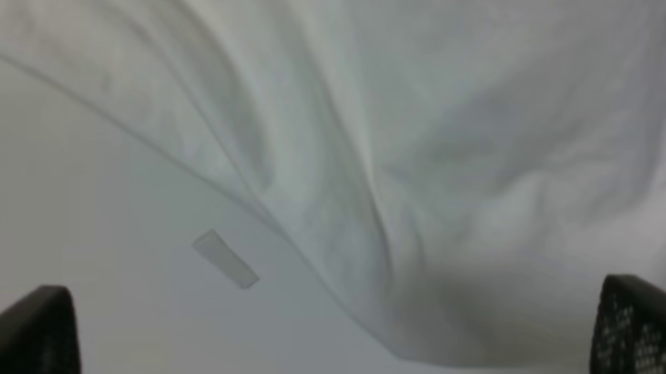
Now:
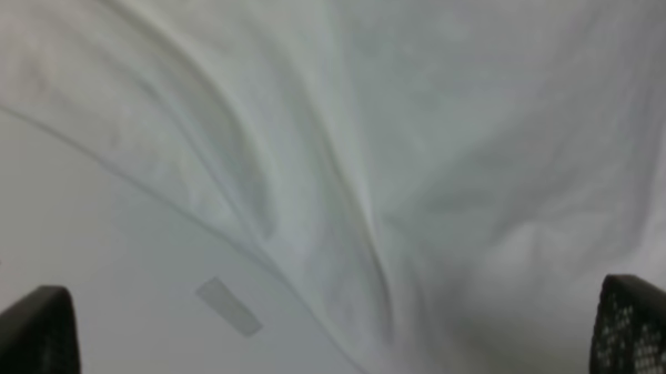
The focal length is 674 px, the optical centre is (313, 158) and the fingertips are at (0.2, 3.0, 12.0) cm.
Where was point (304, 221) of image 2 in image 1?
[303, 171]
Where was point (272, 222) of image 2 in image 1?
[270, 172]
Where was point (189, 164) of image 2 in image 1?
[183, 112]
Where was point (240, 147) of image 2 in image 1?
[236, 94]
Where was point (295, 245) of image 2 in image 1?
[293, 196]
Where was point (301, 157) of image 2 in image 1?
[299, 105]
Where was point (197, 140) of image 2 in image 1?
[191, 87]
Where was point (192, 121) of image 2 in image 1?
[187, 67]
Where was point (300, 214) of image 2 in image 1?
[298, 164]
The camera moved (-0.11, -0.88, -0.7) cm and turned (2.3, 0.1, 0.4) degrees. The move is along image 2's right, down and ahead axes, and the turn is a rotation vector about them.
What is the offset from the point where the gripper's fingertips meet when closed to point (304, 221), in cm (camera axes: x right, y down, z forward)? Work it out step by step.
In image 1: (303, 171)
Lens distortion: small
With the camera's turn undone = (303, 171) rotated by (-2.3, -0.1, -0.4) degrees = (302, 198)
Shift in y = 198 - 221 = -23 px
Pixels from centre = 198 - 158 = 40 px
Depth = (focal length * move down - pixels from centre * move ahead) / shift = (674 * (-0.88) - 40 * (-0.7)) / (-23) = (-593.12 - (-28)) / (-23) = -565.12 / (-23) = 24.6 cm
Right of the camera = (x - centre x) * depth / focal length = (304 - 313) * 24.6 / 674 = -0.3 cm
Down from the camera = (y - centre y) * depth / focal length = (221 - 158) * 24.6 / 674 = 2.3 cm
From the fingertips = (right, down, depth) - fingertips = (-0.3, 2.3, 24.6) - (0.2, 3.0, 12.0) = (-0.5, -0.7, 12.6) cm
Between the fingers? no
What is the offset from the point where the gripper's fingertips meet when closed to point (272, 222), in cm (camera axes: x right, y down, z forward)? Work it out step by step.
In image 1: (270, 172)
Lens distortion: small
With the camera's turn undone = (270, 172) rotated by (-2.3, -0.1, -0.4) degrees = (269, 199)
Shift in y = 199 - 222 = -23 px
Pixels from centre = 199 - 158 = 41 px
Depth = (focal length * move down - pixels from centre * move ahead) / shift = (674 * (-0.88) - 41 * (-0.7)) / (-23) = (-593.12 - (-28.7)) / (-23) = -564.42 / (-23) = 24.5 cm
Right of the camera = (x - centre x) * depth / focal length = (272 - 313) * 24.5 / 674 = -1.5 cm
Down from the camera = (y - centre y) * depth / focal length = (222 - 158) * 24.5 / 674 = 2.3 cm
From the fingertips = (right, down, depth) - fingertips = (-1.5, 2.3, 24.5) - (0.2, 3.0, 12.0) = (-1.7, -0.7, 12.5) cm
Between the fingers? no
